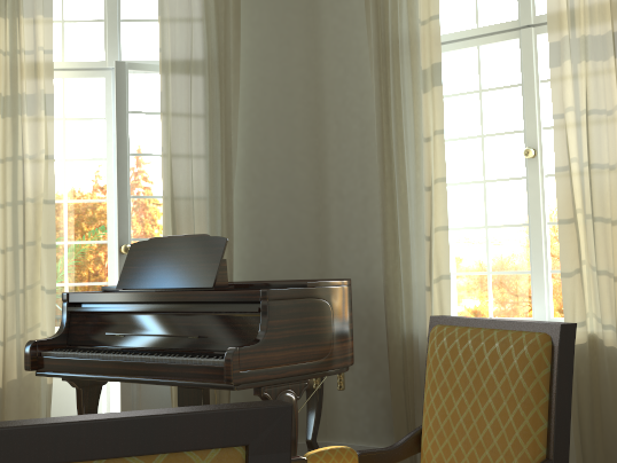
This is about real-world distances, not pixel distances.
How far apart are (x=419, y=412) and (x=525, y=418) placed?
3.72 meters

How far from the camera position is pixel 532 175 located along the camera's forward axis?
6.25 m

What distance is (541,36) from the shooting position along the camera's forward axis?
625 cm

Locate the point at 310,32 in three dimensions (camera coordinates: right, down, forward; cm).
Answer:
(1, -137, 696)

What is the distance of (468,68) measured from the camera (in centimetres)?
657

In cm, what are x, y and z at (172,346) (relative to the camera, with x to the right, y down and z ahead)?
(-67, 56, 498)

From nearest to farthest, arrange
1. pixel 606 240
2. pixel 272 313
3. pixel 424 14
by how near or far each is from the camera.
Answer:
pixel 272 313, pixel 606 240, pixel 424 14

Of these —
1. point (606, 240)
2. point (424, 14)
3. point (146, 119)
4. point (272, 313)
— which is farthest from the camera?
point (146, 119)

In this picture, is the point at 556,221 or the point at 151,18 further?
the point at 151,18

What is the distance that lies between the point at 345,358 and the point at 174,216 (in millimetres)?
1942

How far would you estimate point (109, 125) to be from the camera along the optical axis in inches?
279

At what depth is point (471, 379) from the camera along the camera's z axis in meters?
2.77

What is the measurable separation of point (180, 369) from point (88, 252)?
2.62 metres

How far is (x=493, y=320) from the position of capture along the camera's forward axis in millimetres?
2774

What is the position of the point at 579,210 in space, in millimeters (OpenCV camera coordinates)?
(1494, -119, 5668)

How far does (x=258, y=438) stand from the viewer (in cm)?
110

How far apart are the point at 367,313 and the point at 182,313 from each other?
1.96m

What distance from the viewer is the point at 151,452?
3.46 feet

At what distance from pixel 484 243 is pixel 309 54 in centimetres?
177

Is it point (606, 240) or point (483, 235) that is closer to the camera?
point (606, 240)

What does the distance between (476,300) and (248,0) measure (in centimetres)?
254

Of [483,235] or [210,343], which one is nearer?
[210,343]

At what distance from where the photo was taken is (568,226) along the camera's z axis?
18.4ft
